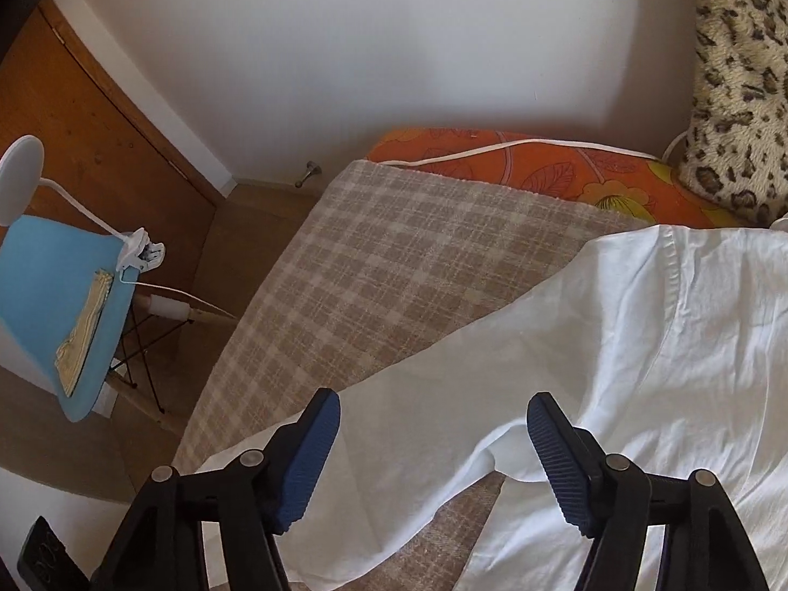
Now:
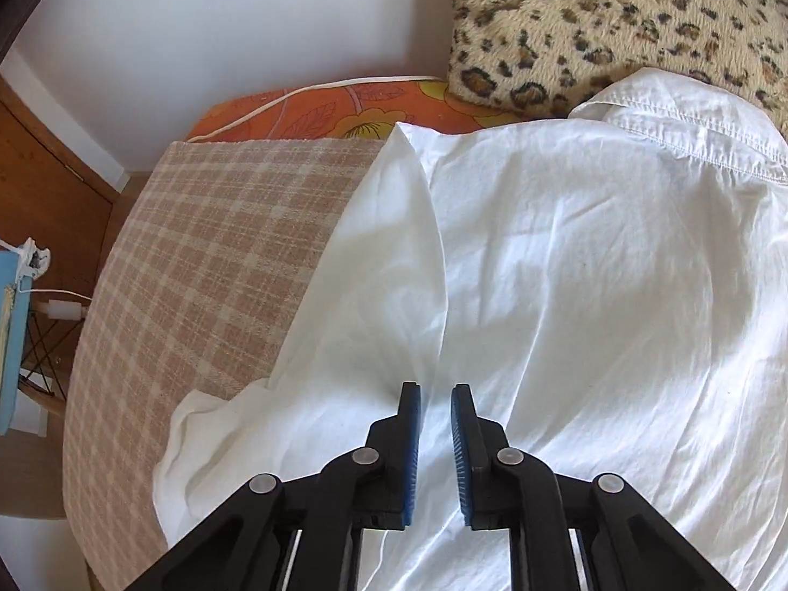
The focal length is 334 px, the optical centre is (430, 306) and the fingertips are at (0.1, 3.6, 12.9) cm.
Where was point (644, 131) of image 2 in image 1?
out of view
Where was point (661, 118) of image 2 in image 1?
out of view
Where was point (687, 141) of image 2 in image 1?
out of view
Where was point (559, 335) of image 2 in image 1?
[775, 401]
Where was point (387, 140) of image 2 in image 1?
[656, 225]
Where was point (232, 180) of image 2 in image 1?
[477, 223]
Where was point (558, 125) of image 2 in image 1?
[771, 235]
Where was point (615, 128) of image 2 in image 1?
out of view
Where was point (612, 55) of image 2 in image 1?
out of view
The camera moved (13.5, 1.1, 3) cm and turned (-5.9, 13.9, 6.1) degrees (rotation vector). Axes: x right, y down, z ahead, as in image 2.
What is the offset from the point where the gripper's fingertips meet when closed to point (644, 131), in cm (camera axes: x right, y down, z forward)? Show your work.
Match in image 1: out of view, so can't triangulate
Depth by eye ~ 14.8 cm
Right of the camera ~ 12.8 cm
Down from the camera ~ -10.5 cm
From the fingertips = (right, down, depth) - fingertips = (12.8, -10.5, 14.8) - (0.1, 3.6, 12.9) = (12.7, -14.1, 1.9) cm
Between the fingers? no
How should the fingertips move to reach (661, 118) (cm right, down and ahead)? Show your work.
Match in image 1: out of view, so can't triangulate
Depth by eye ~ 13.9 cm
Right of the camera ~ 13.8 cm
Down from the camera ~ -11.2 cm
From the fingertips = (right, down, depth) - fingertips = (13.8, -11.2, 13.9) - (0.1, 3.6, 12.9) = (13.7, -14.8, 1.0) cm
Between the fingers? no
